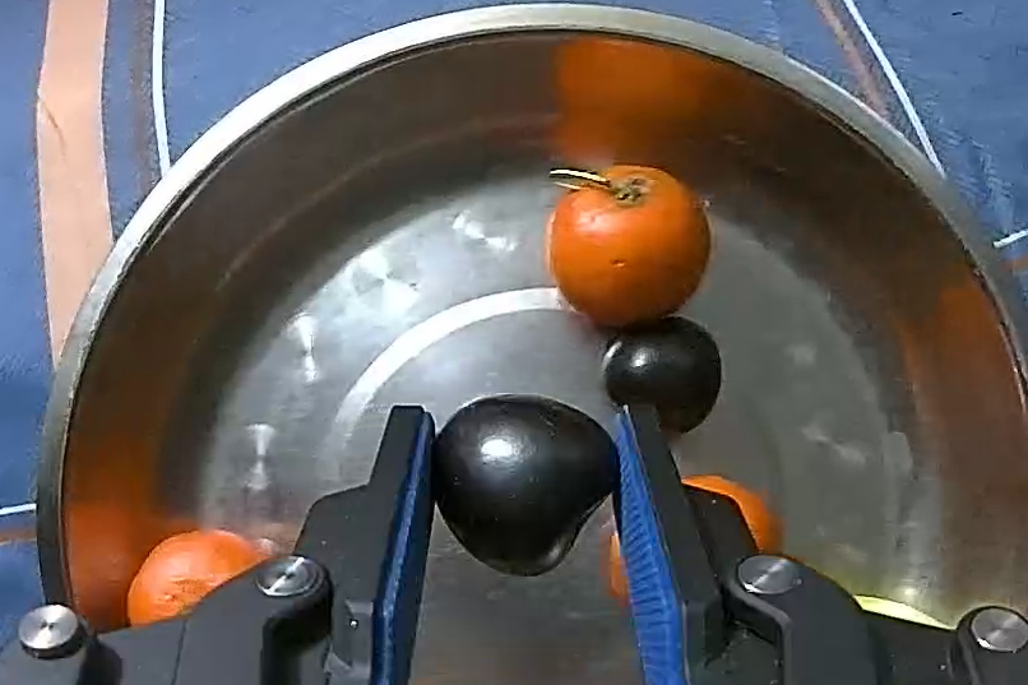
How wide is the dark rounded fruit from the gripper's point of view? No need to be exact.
around 3 cm
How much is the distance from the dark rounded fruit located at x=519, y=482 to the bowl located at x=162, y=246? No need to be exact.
around 11 cm
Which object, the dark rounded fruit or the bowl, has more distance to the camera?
the bowl
